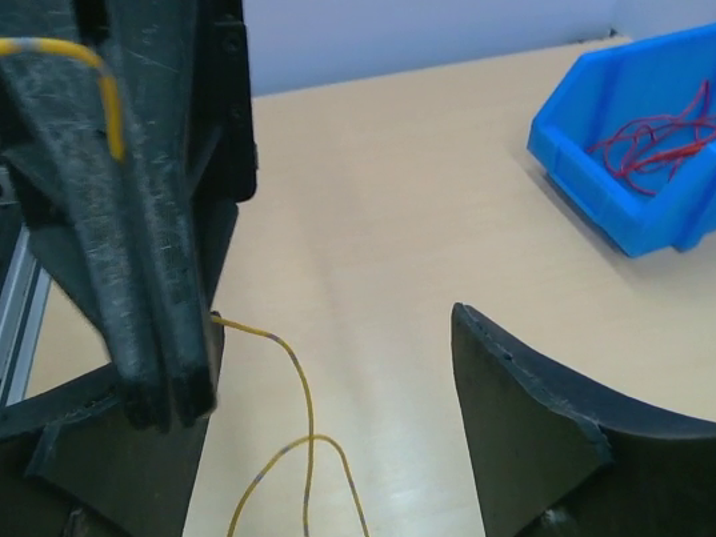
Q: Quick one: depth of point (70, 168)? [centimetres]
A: 8.2 centimetres
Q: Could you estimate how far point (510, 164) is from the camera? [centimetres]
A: 52.1 centimetres
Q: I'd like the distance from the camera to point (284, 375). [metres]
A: 0.378 metres
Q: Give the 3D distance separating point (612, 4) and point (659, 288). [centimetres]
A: 50.2 centimetres
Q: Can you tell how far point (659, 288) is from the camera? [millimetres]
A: 409 millimetres
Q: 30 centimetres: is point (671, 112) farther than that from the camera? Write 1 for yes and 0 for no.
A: 1
